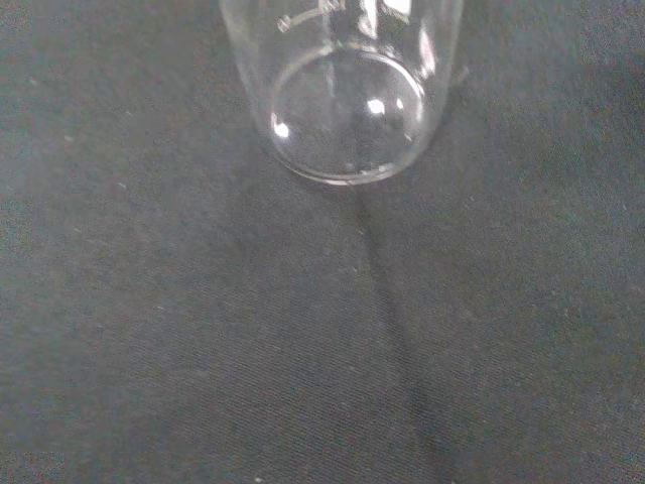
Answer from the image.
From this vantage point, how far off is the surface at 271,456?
The depth is 17.5 cm.
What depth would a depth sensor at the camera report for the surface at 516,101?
It's about 22.0 cm away.
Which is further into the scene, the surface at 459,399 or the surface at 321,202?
My answer is the surface at 321,202.
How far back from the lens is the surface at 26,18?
Roughly 26.1 cm from the viewpoint.
